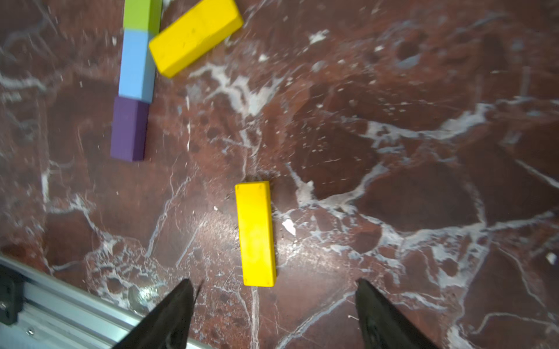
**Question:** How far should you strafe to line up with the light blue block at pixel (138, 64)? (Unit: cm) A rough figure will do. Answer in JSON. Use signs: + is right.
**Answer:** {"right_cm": -14}

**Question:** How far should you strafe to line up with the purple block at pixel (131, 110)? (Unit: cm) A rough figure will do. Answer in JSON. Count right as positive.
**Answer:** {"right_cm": -15}

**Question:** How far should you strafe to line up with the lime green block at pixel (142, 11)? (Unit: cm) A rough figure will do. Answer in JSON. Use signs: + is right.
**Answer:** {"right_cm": -13}

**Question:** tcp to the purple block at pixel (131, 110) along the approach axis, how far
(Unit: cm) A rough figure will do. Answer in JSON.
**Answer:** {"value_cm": 14}

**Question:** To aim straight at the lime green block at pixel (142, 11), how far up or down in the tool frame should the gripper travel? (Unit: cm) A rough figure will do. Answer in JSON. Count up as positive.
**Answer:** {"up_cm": 14}

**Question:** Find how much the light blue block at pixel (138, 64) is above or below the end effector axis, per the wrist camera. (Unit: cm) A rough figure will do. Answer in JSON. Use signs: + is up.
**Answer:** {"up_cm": 9}

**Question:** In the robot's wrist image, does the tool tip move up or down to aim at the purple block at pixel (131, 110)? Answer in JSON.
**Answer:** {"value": "up"}

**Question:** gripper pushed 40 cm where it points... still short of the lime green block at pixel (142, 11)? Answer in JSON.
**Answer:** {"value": false}

